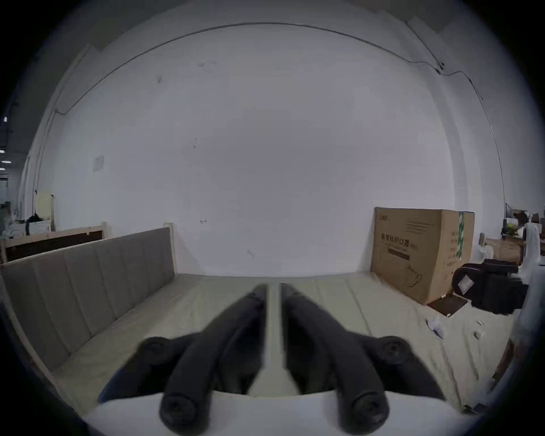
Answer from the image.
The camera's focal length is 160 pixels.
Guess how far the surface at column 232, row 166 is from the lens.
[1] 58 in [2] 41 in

2

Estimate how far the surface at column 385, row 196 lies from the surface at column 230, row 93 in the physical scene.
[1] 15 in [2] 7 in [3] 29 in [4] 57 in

4

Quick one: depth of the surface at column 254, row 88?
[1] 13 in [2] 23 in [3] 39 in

3

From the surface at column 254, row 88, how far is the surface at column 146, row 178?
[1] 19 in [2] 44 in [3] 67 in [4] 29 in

2

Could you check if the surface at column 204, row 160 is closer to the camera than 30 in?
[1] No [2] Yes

1

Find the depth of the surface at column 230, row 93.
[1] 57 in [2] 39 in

2

